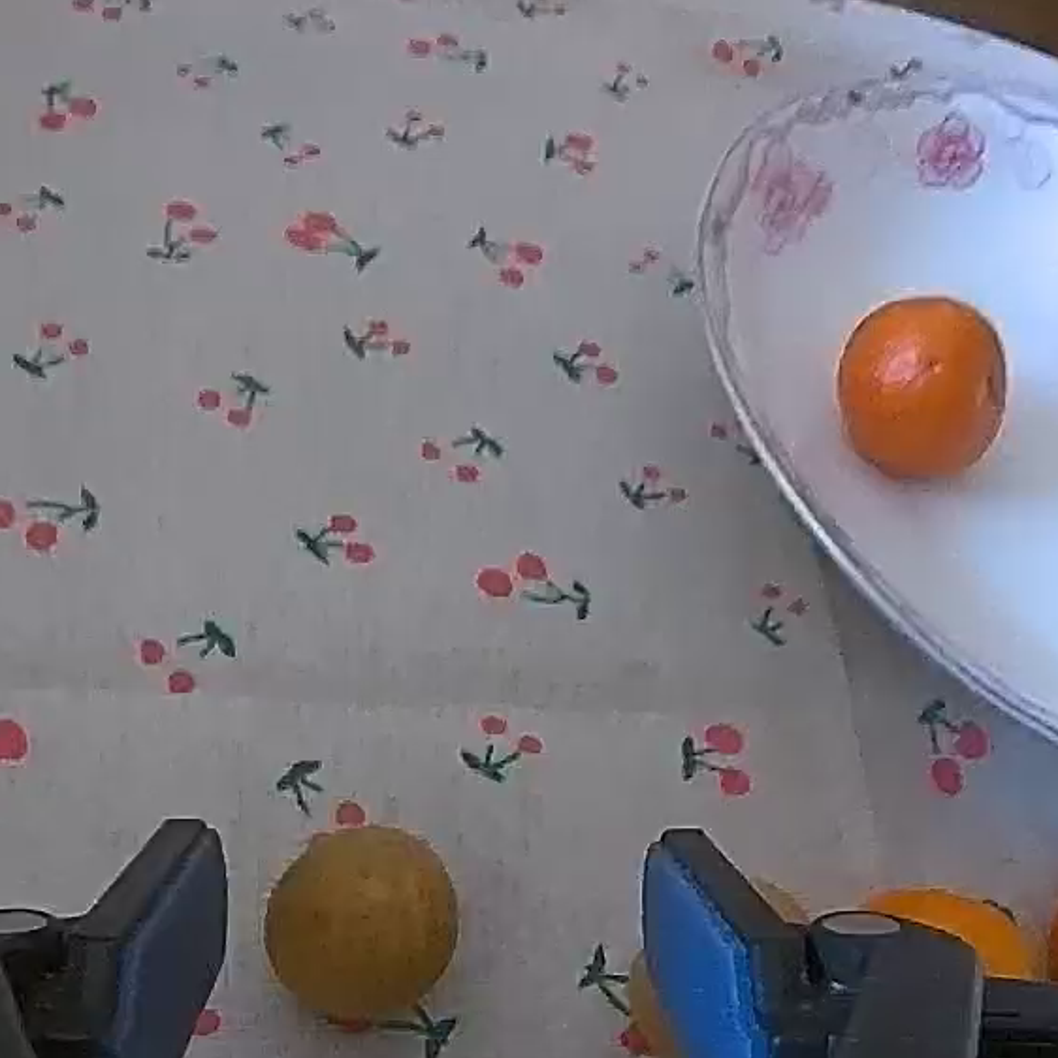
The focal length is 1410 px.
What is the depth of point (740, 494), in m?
0.261
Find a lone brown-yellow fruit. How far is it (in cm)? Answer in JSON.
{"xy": [360, 921], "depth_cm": 17.6}
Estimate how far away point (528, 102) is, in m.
0.324
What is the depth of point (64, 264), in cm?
26.1
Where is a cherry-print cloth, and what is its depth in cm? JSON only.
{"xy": [70, 390], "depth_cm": 24.2}
